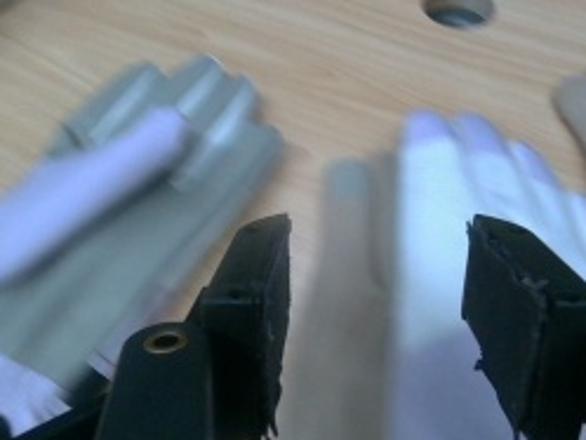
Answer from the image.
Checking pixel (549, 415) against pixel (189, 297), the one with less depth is pixel (549, 415).
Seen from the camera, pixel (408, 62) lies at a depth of 31.9 centimeters.
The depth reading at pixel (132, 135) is 22.5 centimeters.
